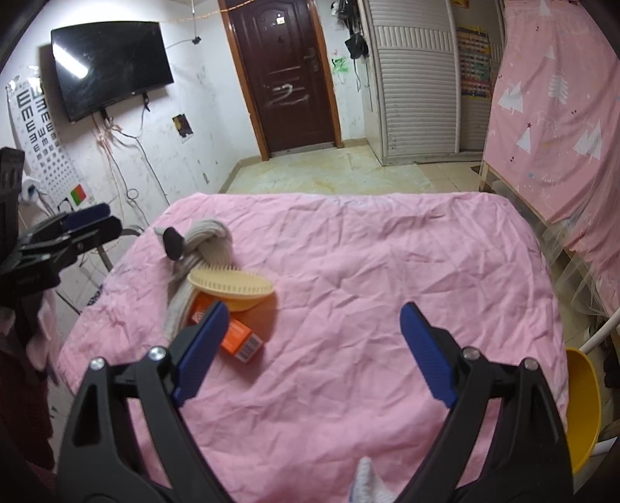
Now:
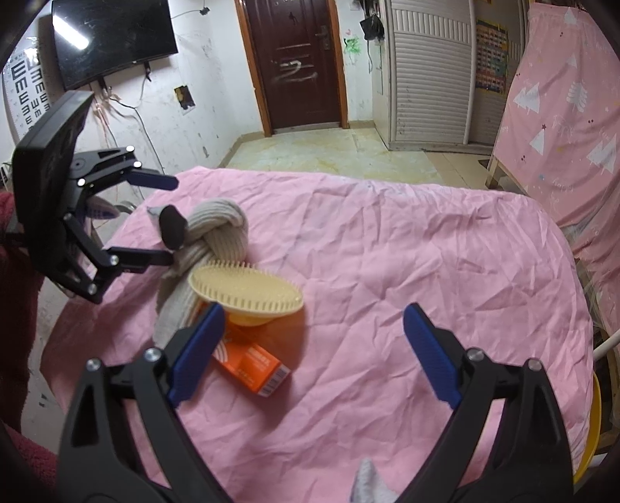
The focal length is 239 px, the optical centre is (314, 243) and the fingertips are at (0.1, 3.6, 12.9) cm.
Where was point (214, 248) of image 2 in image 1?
[206, 256]
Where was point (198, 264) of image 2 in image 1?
[194, 268]
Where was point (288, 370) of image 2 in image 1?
[261, 341]
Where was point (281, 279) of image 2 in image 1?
[260, 277]
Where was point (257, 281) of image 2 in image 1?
[239, 277]
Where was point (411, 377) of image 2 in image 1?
[359, 347]
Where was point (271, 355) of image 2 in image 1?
[245, 326]
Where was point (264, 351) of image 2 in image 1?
[241, 324]
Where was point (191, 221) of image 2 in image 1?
[187, 237]
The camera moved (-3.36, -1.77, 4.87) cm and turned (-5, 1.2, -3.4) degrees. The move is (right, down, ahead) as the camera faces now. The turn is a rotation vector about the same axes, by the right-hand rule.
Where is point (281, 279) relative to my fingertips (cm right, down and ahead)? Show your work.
In image 1: (260, 277)
Lens distortion: small
With the camera's turn undone = (260, 277) rotated by (5, -1.2, 3.4) degrees = (254, 253)
Disparity in x = 254 − 281 = -27 px
Pixels from centre = 254 − 314 = -60 px
Depth = (focal length × move right − pixels from centre × move ahead) / disparity = (239 × (-3.36) − (-60) × 4.87) / (-27) = (-803.04 − (-292.2)) / (-27) = -510.84 / (-27) = 18.9 cm
Right of the camera = (x − centre x) × depth / focal length = (281 − 314) × 18.9 / 239 = -2.6 cm
Down from the camera = (y − centre y) × depth / focal length = (279 − 243) × 18.9 / 239 = 2.8 cm
Offset = (right, down, depth) − fingertips = (-2.6, 2.8, 18.9) − (0.1, 3.6, 12.9) = (-2.7, -0.8, 6.0) cm
Would the fingertips close on that exact spot? no
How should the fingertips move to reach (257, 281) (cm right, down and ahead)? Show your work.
In image 1: (239, 277)
Lens distortion: small
With the camera's turn undone = (239, 277) rotated by (5, -1.2, 3.4) degrees = (233, 251)
Disparity in y = 251 − 281 = -30 px
Pixels from centre = 251 − 243 = 8 px
Depth = (focal length × move down − pixels from centre × move ahead) / disparity = (239 × (-1.77) − 8 × 4.87) / (-30) = (-423.03 − 38.96) / (-30) = -461.99 / (-30) = 15.4 cm
Right of the camera = (x − centre x) × depth / focal length = (257 − 314) × 15.4 / 239 = -3.7 cm
Down from the camera = (y − centre y) × depth / focal length = (281 − 243) × 15.4 / 239 = 2.4 cm
Offset = (right, down, depth) − fingertips = (-3.7, 2.4, 15.4) − (0.1, 3.6, 12.9) = (-3.8, -1.2, 2.5) cm
Would the fingertips close on that exact spot? no
